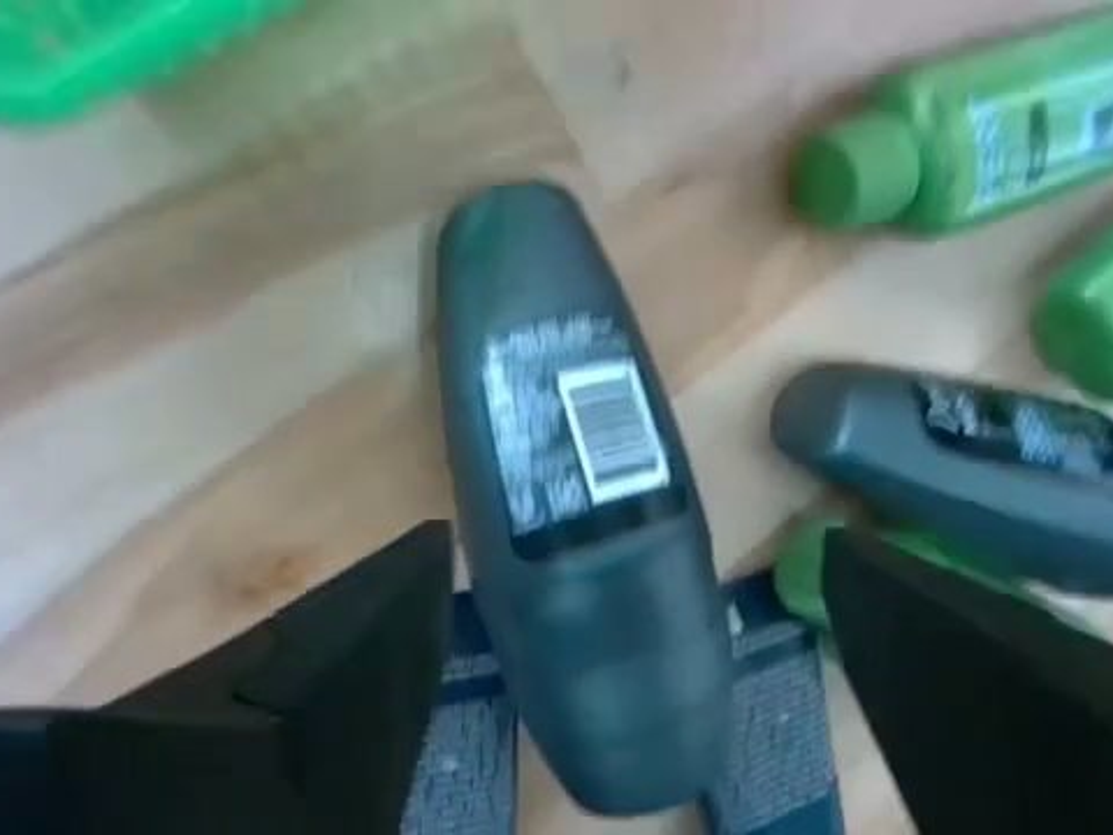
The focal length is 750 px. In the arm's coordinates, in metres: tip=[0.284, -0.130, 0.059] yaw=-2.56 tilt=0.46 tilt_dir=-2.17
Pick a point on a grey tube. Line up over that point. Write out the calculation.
Grey tube: at (562, 534)
Spot straight below the gripper: (596, 526)
Offset right in the image ≈ -0.006 m
Offset up in the image ≈ -0.001 m
Image right, in the arm's axes = (cos(yaw), sin(yaw)) = (cos(-2.56), sin(-2.56)) = (-0.836, -0.549)
Image up, in the arm's axes = (-sin(yaw), cos(yaw)) = (0.549, -0.836)
Move = offset right × image right + offset up × image up = -0.006 × (-0.836, -0.549) + (-0.001) × (0.549, -0.836) = (0.004, 0.004) m
Target = tip + move = (0.284, -0.130) + (0.004, 0.004) = (0.288, -0.126) m
Length of the move = √(0.004² + 0.004²) = 0.006 m
Lined up already (within 0.02 m)? 0.006 < 0.02, so yes
